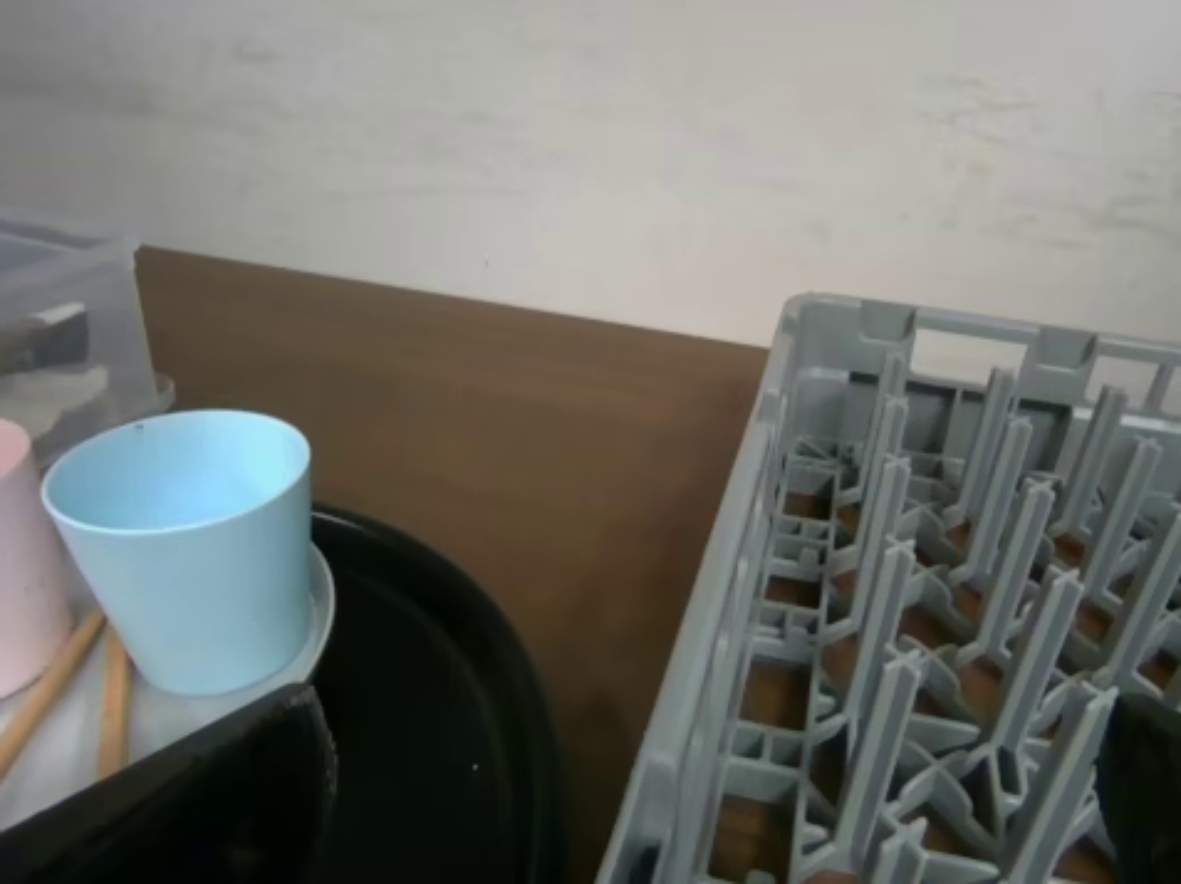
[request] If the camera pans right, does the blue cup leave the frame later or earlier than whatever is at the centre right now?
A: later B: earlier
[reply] B
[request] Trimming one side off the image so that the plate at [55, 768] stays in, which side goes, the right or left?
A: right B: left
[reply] A
